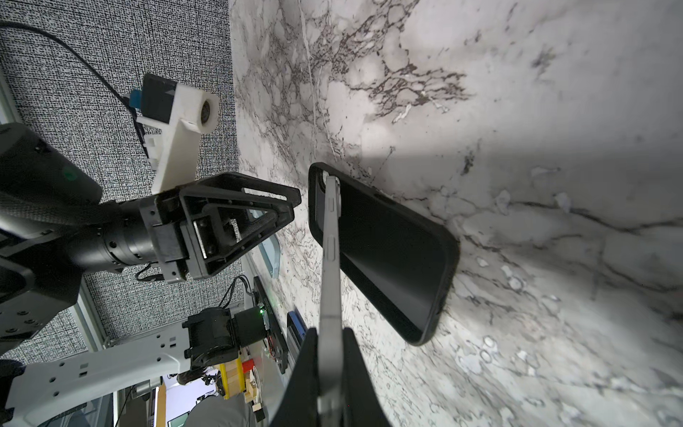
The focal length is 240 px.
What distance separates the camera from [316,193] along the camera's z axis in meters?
0.226

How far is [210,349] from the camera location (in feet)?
1.315

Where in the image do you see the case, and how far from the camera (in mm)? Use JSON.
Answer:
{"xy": [391, 251], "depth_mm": 151}

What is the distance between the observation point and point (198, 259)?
0.181m

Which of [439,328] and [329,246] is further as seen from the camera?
[439,328]

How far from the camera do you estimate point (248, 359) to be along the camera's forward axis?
2.734 feet

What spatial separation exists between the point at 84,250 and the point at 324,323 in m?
0.236

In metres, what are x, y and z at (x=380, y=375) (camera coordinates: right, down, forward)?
(0.039, 0.128, 0.192)

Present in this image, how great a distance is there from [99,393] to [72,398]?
2.6 centimetres

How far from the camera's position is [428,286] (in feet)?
0.425

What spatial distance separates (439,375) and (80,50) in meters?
0.720

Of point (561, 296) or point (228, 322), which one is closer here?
point (561, 296)

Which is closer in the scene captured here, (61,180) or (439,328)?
(439,328)

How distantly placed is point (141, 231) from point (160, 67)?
1.597 ft

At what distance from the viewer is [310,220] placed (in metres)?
0.237

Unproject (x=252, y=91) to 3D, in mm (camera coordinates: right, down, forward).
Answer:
(-136, -180, 405)

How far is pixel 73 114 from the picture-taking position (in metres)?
0.474

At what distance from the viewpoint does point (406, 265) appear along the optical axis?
142 millimetres
